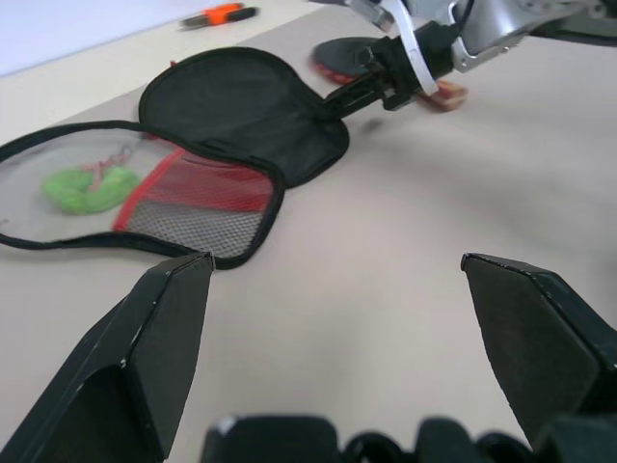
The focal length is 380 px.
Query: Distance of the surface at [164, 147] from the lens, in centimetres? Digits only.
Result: 37.7
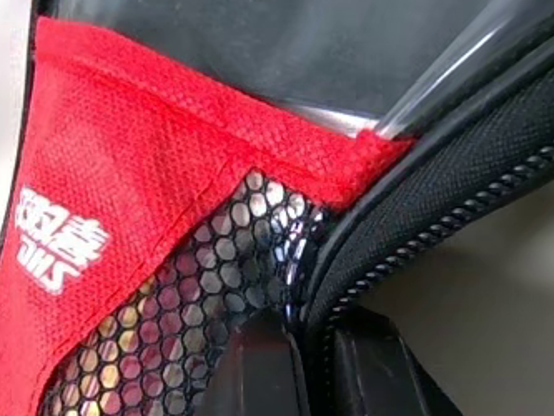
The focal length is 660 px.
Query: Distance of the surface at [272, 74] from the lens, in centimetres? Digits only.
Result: 11.3
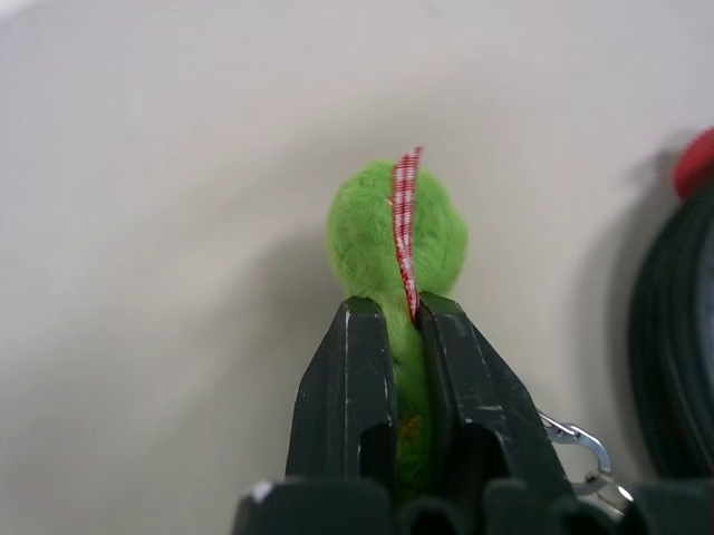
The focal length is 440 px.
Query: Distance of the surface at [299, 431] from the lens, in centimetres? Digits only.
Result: 6.4
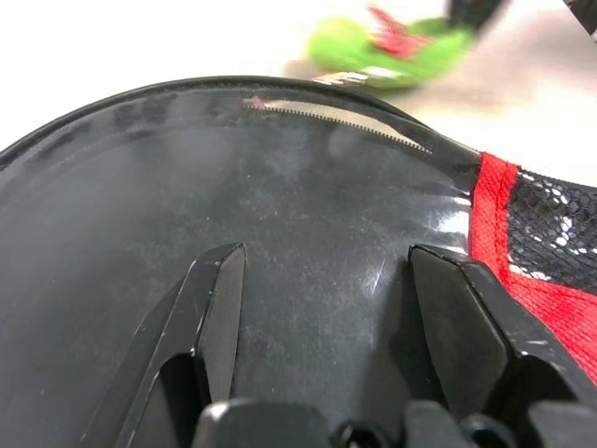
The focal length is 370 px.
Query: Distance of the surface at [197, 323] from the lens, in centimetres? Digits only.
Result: 6.5
